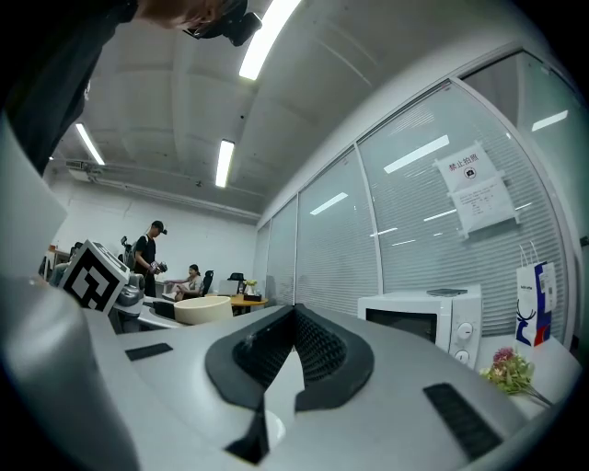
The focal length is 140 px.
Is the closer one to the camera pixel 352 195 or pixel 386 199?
pixel 386 199

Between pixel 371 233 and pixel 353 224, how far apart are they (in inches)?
7.17

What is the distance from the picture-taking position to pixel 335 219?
50.09 inches

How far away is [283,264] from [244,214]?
2.088 metres

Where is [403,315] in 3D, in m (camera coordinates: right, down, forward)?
(0.334, 0.242, 0.330)

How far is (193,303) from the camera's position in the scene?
0.583 ft

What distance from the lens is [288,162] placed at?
8.981 ft

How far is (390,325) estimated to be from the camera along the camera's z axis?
35.8 centimetres

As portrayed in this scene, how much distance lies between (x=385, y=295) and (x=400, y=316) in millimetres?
203

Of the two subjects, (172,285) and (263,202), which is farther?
(263,202)

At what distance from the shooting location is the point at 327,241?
1307 mm

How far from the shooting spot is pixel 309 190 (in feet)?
5.864

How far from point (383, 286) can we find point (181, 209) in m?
4.335

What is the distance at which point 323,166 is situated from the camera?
5.095 ft

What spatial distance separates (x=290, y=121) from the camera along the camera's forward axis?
79.29 inches

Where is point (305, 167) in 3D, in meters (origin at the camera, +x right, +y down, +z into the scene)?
(0.156, -1.076, 2.041)

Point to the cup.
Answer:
[204,309]
